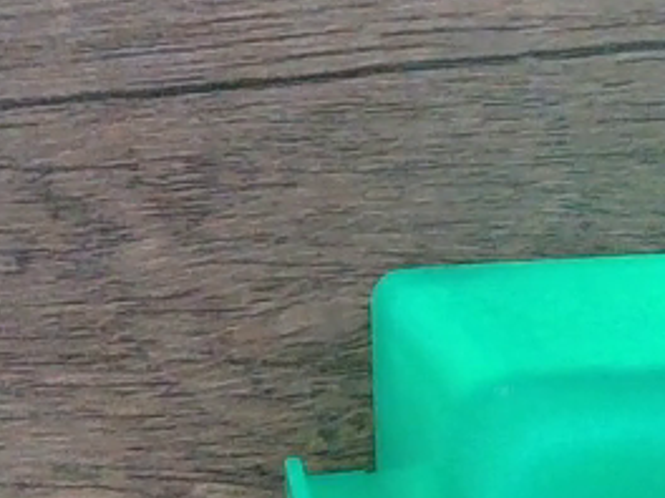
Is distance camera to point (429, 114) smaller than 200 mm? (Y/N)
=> Y
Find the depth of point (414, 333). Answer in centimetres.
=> 8.7 cm
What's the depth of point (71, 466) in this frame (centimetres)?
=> 10.3 cm
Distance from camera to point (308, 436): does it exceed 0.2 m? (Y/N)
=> N
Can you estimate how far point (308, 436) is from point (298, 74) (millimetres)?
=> 38 mm
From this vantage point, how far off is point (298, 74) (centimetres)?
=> 10.0 cm
